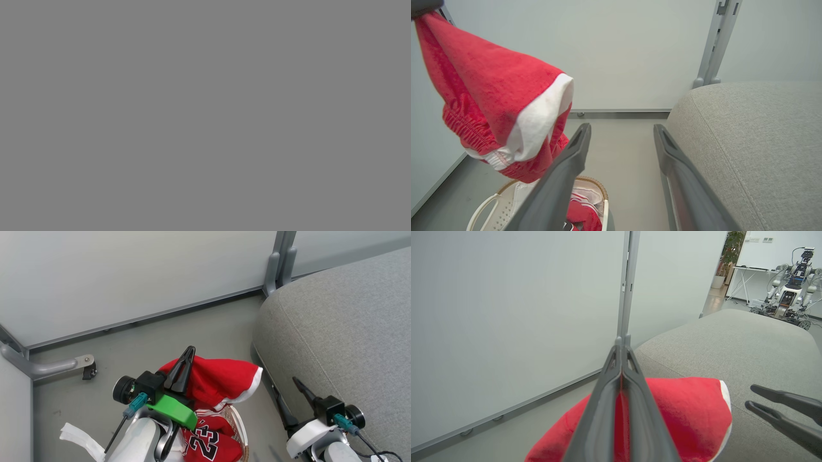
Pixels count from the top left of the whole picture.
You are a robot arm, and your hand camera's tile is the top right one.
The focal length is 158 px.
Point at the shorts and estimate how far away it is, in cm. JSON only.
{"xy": [490, 83], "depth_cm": 10.8}
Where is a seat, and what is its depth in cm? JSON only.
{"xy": [748, 134], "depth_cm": 24.9}
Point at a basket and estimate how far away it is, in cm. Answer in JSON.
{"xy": [594, 187], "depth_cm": 41.5}
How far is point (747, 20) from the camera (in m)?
0.513
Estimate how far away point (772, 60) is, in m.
0.583
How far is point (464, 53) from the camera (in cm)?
10.9
